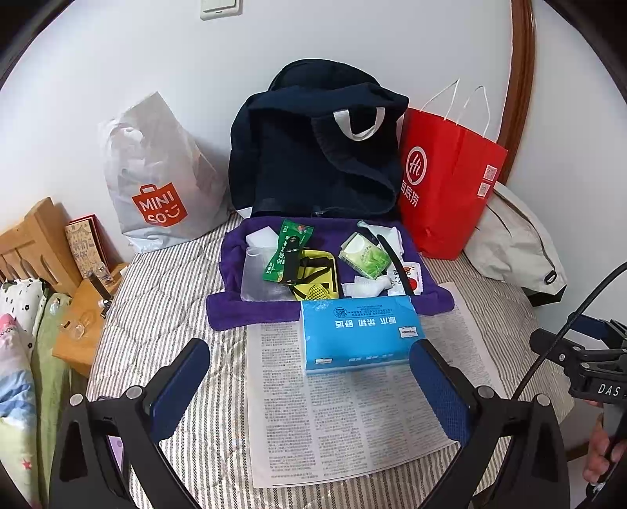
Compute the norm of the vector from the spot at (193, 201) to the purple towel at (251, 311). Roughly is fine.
about 242mm
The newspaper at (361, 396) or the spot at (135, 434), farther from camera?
the newspaper at (361, 396)
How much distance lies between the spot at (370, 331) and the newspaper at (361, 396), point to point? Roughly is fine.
about 88mm
